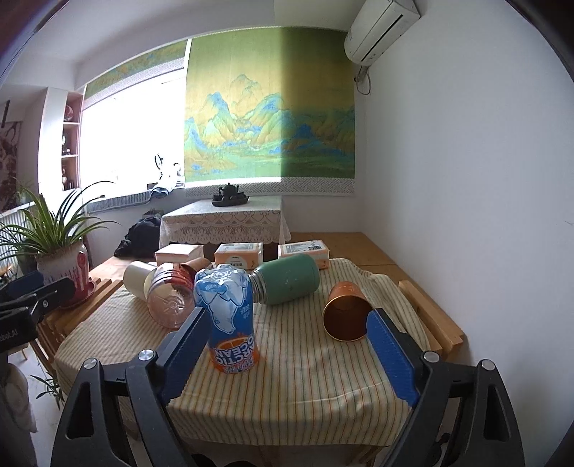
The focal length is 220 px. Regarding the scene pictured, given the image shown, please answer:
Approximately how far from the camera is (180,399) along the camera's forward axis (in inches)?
7.50

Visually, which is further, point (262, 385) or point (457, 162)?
point (457, 162)

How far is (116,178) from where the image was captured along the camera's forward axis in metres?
2.15

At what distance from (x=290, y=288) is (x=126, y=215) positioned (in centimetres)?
220.5

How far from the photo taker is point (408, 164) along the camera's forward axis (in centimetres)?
106.6

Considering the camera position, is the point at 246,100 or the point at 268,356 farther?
the point at 246,100

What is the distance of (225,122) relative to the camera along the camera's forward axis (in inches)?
61.61

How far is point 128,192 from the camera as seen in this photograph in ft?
5.93

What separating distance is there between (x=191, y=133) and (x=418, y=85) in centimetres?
172.7

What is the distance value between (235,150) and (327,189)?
83.3cm

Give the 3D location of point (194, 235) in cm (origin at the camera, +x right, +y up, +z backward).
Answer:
(-53.2, 8.1, -118.2)

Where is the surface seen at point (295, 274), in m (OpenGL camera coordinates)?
(0.012, -0.042, -0.371)

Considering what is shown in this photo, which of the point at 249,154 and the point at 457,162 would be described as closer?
the point at 457,162

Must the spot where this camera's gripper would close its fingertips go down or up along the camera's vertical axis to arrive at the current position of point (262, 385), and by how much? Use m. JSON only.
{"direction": "down", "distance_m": 0.124}

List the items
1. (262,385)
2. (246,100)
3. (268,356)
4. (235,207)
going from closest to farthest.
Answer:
1. (262,385)
2. (268,356)
3. (235,207)
4. (246,100)

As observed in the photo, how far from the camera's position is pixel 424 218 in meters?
0.98

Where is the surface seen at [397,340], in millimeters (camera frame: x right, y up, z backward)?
(45, -37, -77)

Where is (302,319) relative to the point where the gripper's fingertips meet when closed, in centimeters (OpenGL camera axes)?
(2.2, -7.8, -21.8)

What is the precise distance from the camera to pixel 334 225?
6.255 feet

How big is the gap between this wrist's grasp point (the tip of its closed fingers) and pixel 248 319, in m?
0.12

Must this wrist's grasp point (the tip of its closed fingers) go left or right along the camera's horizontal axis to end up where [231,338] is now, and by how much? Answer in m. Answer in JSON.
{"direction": "left", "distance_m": 0.063}

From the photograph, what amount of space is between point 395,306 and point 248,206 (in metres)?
1.06

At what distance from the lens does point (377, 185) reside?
5.009ft

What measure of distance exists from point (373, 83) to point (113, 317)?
1981 millimetres

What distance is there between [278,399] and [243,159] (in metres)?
1.77

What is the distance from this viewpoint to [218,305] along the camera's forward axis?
0.664 ft

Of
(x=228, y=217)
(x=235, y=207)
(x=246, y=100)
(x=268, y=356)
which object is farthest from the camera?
(x=246, y=100)
